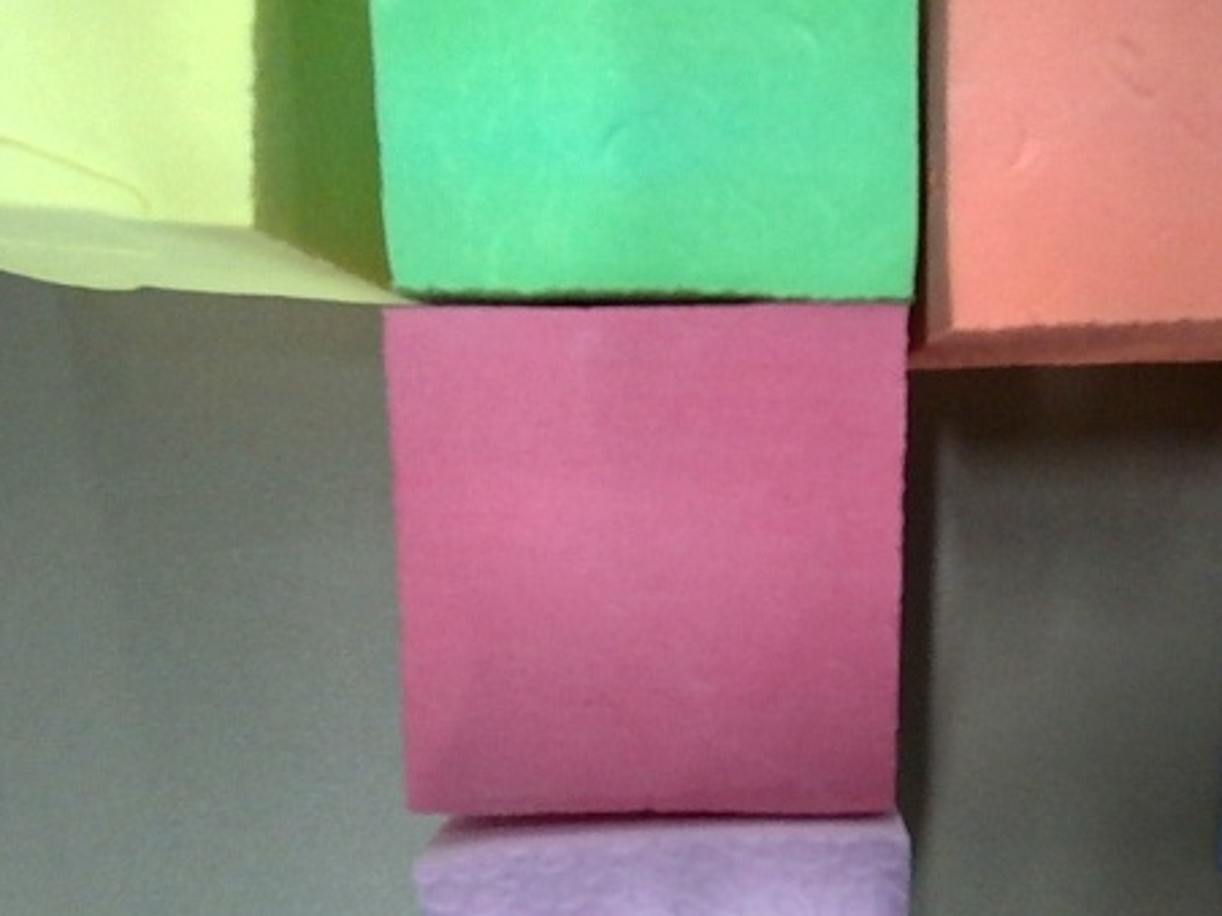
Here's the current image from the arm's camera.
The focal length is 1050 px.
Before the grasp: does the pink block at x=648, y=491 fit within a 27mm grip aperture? no
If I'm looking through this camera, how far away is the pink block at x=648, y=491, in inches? From the viewpoint of this photo, the pink block at x=648, y=491 is 4.6in away.
